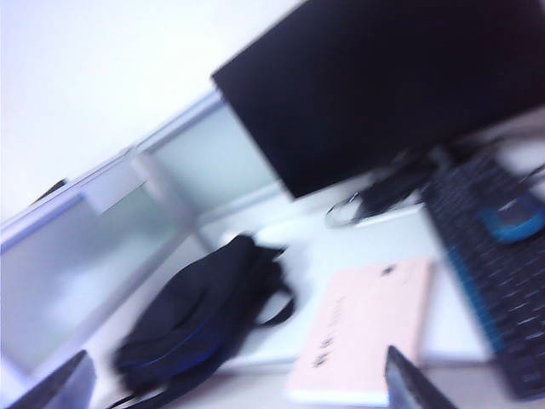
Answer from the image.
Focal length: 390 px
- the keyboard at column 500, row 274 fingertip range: 42 centimetres
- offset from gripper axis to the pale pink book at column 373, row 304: right by 13 centimetres; down by 30 centimetres
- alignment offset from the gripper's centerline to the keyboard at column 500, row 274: right by 25 centimetres; down by 21 centimetres
